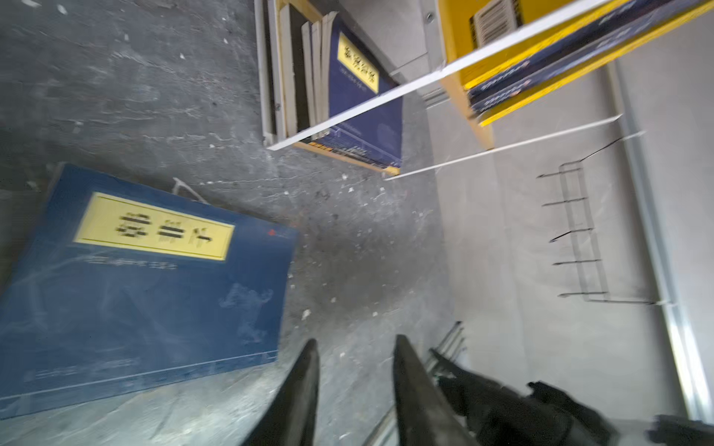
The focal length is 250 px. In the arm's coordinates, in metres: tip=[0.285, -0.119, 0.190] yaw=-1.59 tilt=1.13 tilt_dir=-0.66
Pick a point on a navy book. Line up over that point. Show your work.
Navy book: at (145, 294)
Where the gripper would land: (178, 333)
Error right in the image ≈ -0.026 m
Error up in the image ≈ 0.025 m
Image right, in the arm's axes = (cos(yaw), sin(yaw)) = (cos(-1.59), sin(-1.59)) = (-0.019, -1.000)
Image up, in the arm's axes = (-sin(yaw), cos(yaw)) = (1.000, -0.019)
Move = error right × image right + error up × image up = -0.026 × (-0.019, -1.000) + 0.025 × (1.000, -0.019) = (0.025, 0.026) m
New position = tip + move = (0.285, -0.119) + (0.025, 0.026) = (0.310, -0.093) m
Length of the move = √(0.025² + 0.026²) = 0.036 m
Lined up before the move (within 0.02 m)? 0.036 ≥ 0.02, so no
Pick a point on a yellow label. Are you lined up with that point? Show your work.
Yellow label: at (125, 223)
Where the gripper would land: (178, 333)
Error right in the image ≈ -0.049 m
Error up in the image ≈ 0.066 m
Image right, in the arm's axes = (cos(yaw), sin(yaw)) = (cos(-1.59), sin(-1.59)) = (-0.019, -1.000)
Image up, in the arm's axes = (-sin(yaw), cos(yaw)) = (1.000, -0.019)
Move = error right × image right + error up × image up = -0.049 × (-0.019, -1.000) + 0.066 × (1.000, -0.019) = (0.067, 0.048) m
New position = tip + move = (0.285, -0.119) + (0.067, 0.048) = (0.352, -0.071) m
Length of the move = √(0.067² + 0.048²) = 0.082 m
Lined up (within 0.02 m)? 0.082 ≥ 0.02, so no
